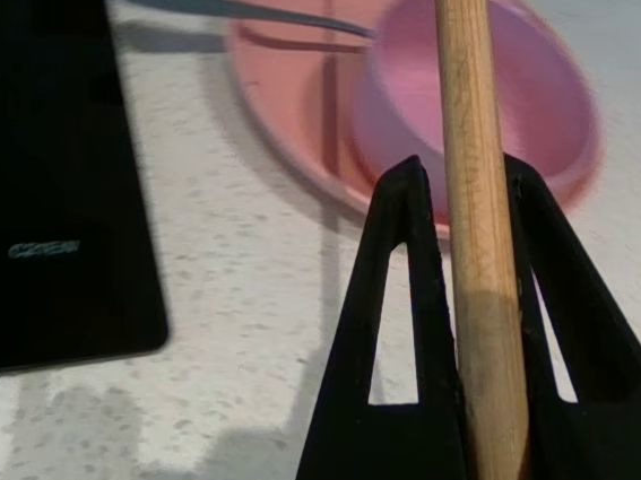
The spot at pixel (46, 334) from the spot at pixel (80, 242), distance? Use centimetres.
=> 3.7 centimetres
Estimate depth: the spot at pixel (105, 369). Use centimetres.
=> 25.0 centimetres
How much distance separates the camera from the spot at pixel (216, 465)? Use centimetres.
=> 24.1 centimetres
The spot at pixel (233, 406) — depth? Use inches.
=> 10.0 inches
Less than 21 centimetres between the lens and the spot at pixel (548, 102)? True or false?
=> false
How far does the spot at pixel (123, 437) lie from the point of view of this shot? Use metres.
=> 0.239 metres
